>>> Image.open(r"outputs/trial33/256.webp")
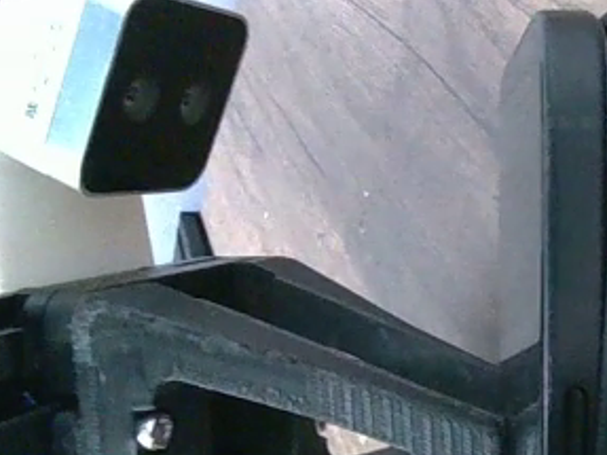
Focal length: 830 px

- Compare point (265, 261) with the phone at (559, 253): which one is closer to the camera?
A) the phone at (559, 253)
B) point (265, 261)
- A
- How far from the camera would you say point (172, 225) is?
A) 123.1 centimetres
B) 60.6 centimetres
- B
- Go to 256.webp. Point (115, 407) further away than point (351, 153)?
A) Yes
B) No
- B
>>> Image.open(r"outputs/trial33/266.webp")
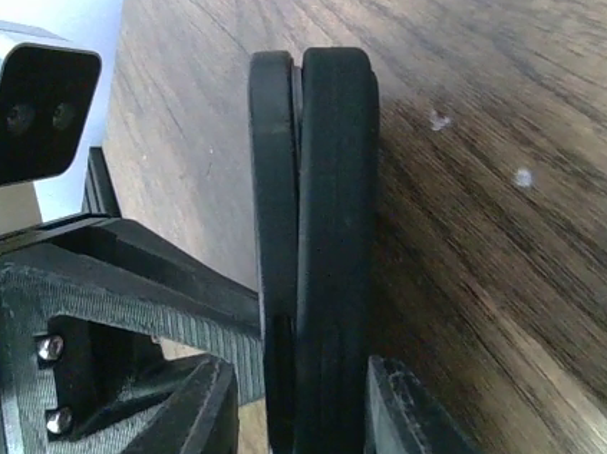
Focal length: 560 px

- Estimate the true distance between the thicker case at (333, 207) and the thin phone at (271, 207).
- 1.3 centimetres
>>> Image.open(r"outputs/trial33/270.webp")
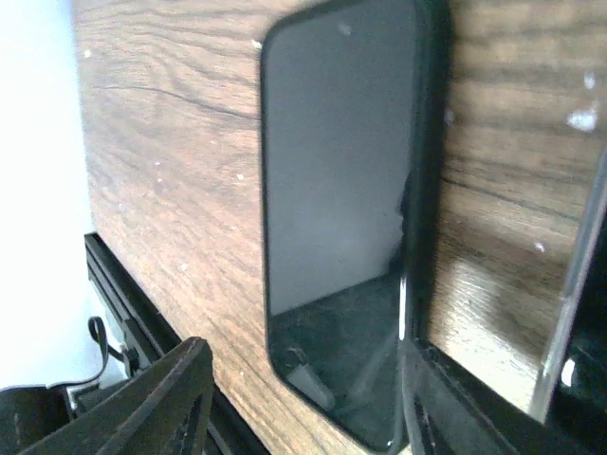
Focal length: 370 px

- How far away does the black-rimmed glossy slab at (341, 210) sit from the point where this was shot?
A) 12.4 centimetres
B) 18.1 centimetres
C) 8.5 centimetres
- A
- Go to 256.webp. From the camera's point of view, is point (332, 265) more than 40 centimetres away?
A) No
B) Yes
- A
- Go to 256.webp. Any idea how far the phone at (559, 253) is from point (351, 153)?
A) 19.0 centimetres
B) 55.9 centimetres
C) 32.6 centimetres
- A
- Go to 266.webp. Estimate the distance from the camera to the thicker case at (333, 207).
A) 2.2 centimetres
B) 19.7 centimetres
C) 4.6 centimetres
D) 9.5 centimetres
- D
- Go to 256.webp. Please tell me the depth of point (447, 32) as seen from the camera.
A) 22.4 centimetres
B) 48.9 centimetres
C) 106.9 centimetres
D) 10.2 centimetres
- A
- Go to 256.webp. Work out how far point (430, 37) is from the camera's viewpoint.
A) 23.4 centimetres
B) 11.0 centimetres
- A
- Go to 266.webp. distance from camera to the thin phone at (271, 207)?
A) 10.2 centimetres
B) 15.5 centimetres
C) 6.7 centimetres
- A
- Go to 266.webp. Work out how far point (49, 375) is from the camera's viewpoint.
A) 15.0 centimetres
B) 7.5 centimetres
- A
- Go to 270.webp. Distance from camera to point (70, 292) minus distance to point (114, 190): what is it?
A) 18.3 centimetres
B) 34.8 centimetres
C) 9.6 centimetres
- A
